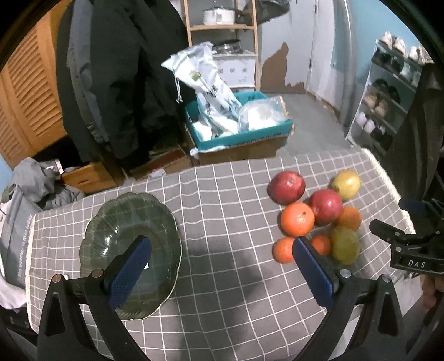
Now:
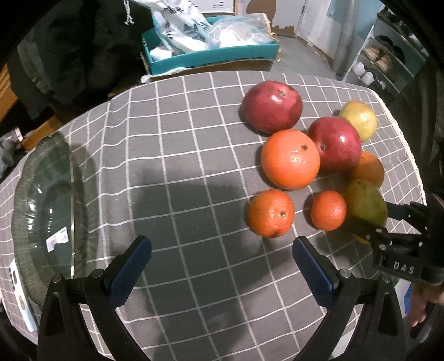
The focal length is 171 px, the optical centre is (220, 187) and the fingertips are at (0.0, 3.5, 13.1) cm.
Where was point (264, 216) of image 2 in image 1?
[282, 250]
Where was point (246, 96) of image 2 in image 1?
[271, 181]
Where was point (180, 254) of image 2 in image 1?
[237, 273]
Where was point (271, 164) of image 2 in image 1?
[286, 223]
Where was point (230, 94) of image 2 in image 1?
[261, 177]
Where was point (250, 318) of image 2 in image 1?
[276, 311]
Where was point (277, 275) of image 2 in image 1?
[291, 285]
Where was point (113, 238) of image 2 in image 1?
[196, 264]
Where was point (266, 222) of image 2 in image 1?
[284, 254]
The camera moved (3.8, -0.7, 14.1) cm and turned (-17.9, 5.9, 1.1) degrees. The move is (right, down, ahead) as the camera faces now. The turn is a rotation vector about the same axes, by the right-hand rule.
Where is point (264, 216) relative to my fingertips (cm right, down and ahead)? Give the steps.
Match in image 1: (282, 250)
Lens distortion: too large to triangulate
Depth by eye: about 14.1 cm
Right of the camera = (x - centre x) * depth / focal length = (264 - 220) * 14.1 / 171 = 3.6 cm
Down from the camera = (y - centre y) * depth / focal length = (216 - 187) * 14.1 / 171 = 2.4 cm
From the fingertips = (right, down, depth) - fingertips = (3.6, 2.4, 14.1) - (0.0, 3.5, 13.1) = (3.6, -1.1, 1.0) cm
Between the fingers? maybe
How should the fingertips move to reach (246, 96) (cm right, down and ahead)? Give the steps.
Match in image 1: (271, 181)
Lens distortion: too large to triangulate
Depth by eye: about 18.2 cm
Right of the camera: about 3.0 cm
Down from the camera: about -10.8 cm
From the fingertips = (right, down, depth) - fingertips = (3.0, -10.8, 18.2) - (0.0, 3.5, 13.1) = (3.0, -14.3, 5.1) cm
Between the fingers? no
